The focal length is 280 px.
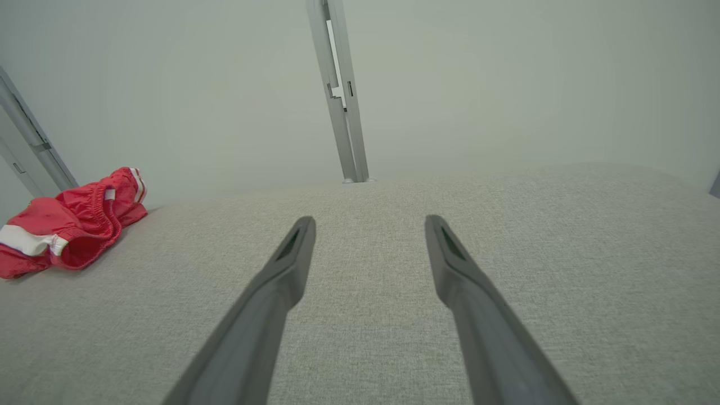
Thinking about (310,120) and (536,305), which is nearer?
(536,305)

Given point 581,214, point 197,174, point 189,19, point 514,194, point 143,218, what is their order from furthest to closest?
point 197,174
point 189,19
point 143,218
point 514,194
point 581,214

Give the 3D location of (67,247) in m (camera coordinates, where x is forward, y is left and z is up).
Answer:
(0.361, 0.400, -0.062)

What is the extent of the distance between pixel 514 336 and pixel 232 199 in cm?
51.2

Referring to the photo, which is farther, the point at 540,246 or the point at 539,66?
the point at 539,66

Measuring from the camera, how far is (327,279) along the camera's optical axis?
0.902ft

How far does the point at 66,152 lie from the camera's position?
2.898 ft

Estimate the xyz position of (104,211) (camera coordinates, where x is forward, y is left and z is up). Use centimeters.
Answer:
(43.2, 40.9, -1.5)

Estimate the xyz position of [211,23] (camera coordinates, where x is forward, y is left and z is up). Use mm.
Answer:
(649, 355, 426)

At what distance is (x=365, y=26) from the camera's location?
0.611 m

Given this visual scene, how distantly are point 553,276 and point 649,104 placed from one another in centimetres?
69.2

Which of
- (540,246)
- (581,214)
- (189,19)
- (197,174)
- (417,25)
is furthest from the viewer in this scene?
(197,174)

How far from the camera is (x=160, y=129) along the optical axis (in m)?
0.804

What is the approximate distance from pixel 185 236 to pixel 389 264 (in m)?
0.304

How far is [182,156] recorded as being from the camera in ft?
2.762

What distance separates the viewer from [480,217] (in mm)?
329

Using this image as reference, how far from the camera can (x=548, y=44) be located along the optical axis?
58.4 centimetres

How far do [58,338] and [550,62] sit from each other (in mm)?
922

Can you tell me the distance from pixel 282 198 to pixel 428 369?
34.8 cm

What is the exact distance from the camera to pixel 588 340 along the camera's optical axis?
189mm

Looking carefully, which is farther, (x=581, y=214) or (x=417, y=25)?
(x=417, y=25)

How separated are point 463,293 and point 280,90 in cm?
74.5

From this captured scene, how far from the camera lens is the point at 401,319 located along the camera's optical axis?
22.6 cm
